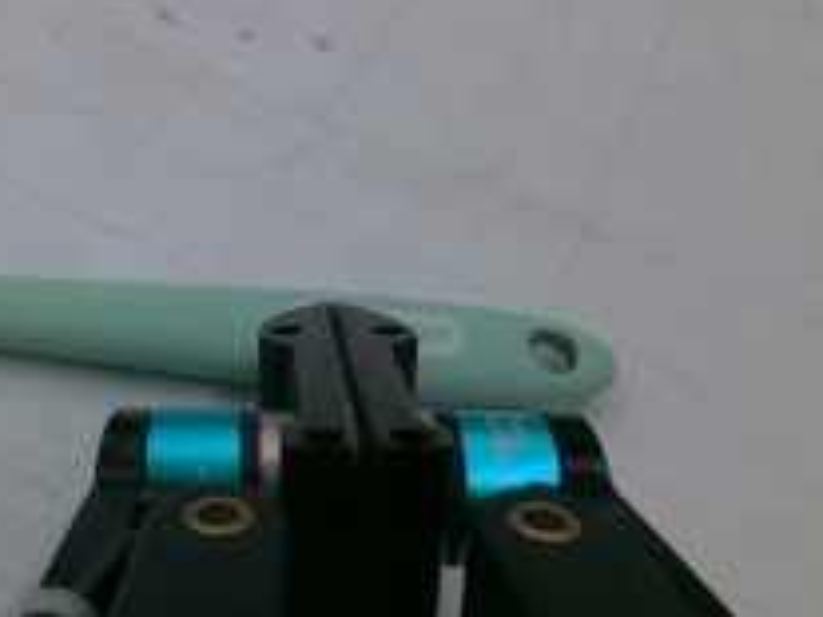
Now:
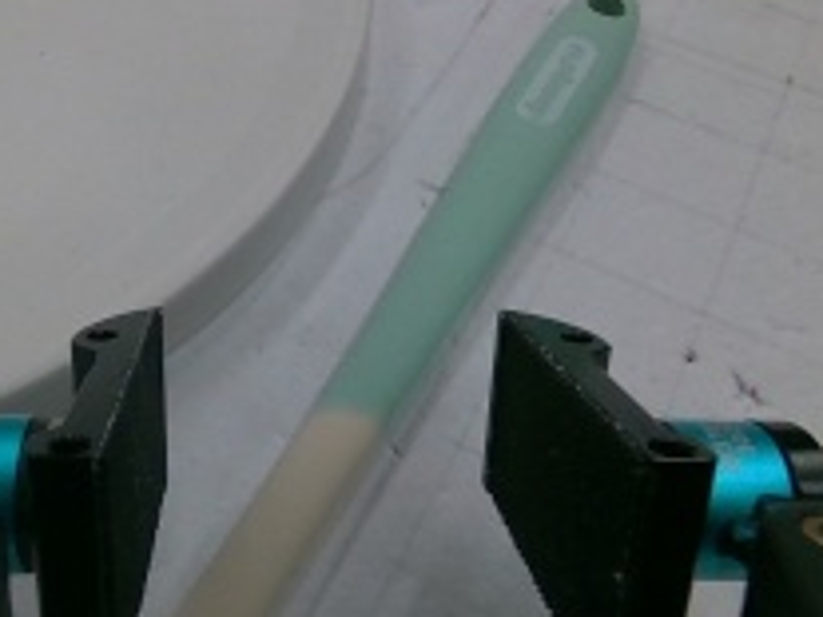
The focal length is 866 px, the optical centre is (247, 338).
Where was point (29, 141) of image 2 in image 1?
out of view
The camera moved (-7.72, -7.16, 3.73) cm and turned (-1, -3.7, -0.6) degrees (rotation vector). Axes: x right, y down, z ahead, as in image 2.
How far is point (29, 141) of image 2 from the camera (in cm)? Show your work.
Same point in image 1: out of view, so can't triangulate
Depth ~ 13.6 cm
